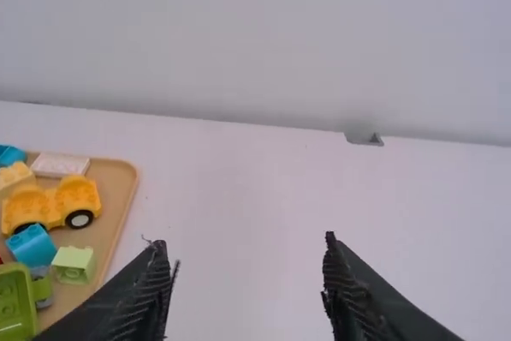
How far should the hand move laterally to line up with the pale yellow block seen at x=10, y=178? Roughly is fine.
27 cm left
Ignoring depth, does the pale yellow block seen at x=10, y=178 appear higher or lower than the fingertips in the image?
higher
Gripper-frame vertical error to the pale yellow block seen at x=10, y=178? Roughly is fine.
14 cm down
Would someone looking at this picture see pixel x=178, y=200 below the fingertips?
no
